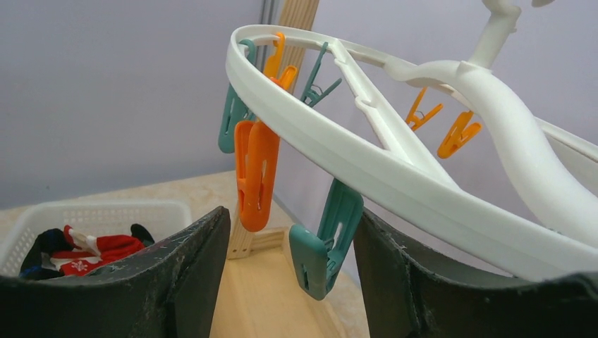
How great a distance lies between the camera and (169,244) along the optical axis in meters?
0.09

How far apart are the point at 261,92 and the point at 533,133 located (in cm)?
12.6

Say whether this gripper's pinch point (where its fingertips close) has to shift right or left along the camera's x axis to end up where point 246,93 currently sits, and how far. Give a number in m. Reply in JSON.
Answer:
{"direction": "left", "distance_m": 0.019}

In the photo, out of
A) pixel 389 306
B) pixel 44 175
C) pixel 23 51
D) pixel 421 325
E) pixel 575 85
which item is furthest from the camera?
pixel 44 175

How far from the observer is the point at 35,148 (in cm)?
65.2

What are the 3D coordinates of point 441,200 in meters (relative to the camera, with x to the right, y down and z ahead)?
(0.042, 0.009, 0.089)

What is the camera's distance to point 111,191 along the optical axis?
29.28 inches

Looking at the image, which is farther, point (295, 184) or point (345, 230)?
point (295, 184)

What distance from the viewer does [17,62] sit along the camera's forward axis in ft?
1.86

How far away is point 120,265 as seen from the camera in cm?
7.9

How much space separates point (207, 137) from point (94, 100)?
0.29 m

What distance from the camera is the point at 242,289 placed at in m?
0.58

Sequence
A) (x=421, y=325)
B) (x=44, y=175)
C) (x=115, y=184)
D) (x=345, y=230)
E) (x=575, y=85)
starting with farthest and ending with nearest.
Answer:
(x=115, y=184) > (x=44, y=175) > (x=575, y=85) > (x=345, y=230) > (x=421, y=325)

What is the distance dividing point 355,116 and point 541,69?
315mm

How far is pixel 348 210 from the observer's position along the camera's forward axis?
0.12 m

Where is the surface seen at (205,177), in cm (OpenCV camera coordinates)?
(-27.1, 1.7, 88.1)

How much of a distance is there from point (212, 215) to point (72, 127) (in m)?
0.73

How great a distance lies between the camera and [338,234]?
12.7cm

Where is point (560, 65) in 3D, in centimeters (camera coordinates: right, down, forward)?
(33.4, -13.6, 38.5)

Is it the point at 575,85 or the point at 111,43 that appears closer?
the point at 575,85

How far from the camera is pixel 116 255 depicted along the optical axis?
503 mm

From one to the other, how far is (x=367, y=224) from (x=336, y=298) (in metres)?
0.56

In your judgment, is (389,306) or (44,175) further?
(44,175)

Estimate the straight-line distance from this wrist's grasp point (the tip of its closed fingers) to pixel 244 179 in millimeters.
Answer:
33

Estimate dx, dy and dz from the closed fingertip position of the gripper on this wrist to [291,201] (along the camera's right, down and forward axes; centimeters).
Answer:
(-1.7, 6.3, 70.2)

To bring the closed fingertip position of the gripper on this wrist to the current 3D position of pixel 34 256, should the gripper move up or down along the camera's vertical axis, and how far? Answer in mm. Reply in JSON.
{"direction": "down", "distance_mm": 111}

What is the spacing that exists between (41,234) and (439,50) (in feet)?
2.38
